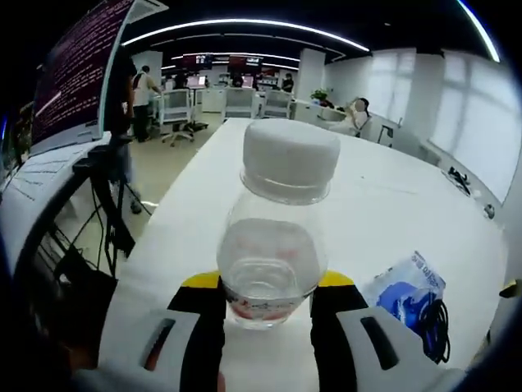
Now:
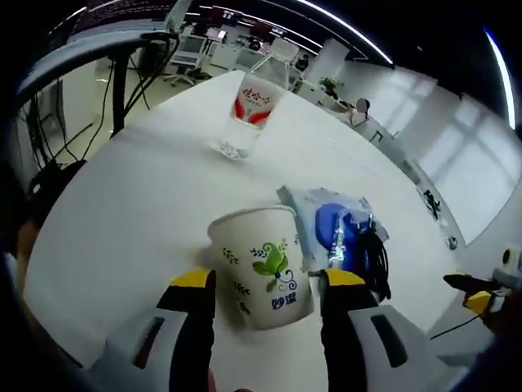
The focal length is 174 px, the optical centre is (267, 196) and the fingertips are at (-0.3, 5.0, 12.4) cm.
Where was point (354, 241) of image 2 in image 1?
[417, 325]
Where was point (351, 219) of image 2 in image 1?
[412, 300]
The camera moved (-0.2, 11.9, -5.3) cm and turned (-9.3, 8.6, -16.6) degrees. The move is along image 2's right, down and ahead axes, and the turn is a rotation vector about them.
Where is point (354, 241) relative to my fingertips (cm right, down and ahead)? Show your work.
Same point in image 1: (417, 325)
Lens distortion: too large to triangulate
Estimated depth ≈ 20.6 cm
Right of the camera ≈ 11.6 cm
Down from the camera ≈ 5.9 cm
From the fingertips = (right, down, depth) - fingertips = (11.6, 5.9, 20.6) - (-0.3, 5.0, 12.4) = (11.9, 0.9, 8.2) cm
Between the fingers? no
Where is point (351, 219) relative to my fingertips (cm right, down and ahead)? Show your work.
Same point in image 1: (412, 300)
Lens distortion: too large to triangulate
Estimated depth ≈ 23.1 cm
Right of the camera ≈ 12.2 cm
Down from the camera ≈ 3.3 cm
From the fingertips = (right, down, depth) - fingertips = (12.2, 3.3, 23.1) - (-0.3, 5.0, 12.4) = (12.5, -1.7, 10.7) cm
Between the fingers? no
